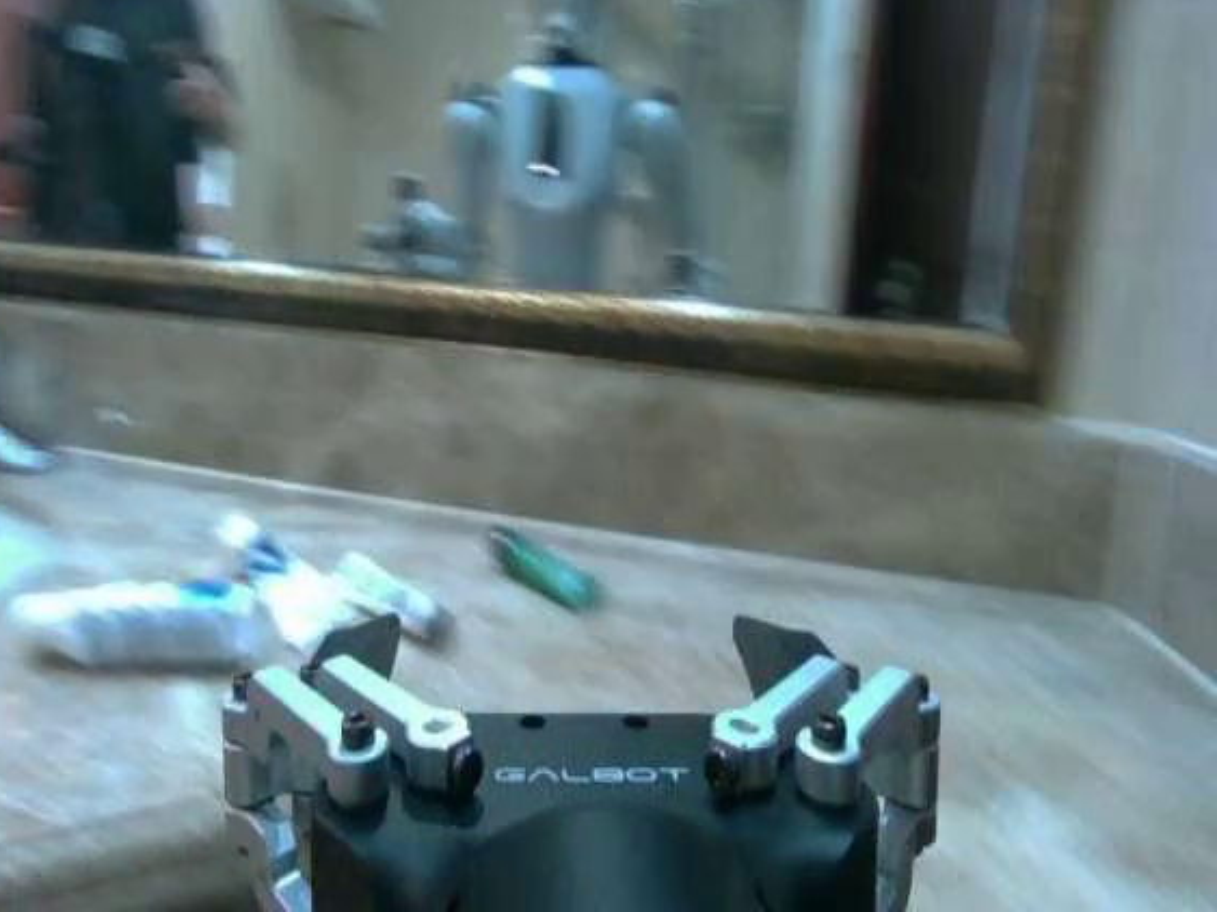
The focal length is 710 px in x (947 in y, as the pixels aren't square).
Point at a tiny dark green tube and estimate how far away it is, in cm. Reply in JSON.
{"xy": [522, 556], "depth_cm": 59.3}
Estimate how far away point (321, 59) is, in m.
2.932
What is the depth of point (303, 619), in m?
0.498
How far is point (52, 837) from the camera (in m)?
0.324
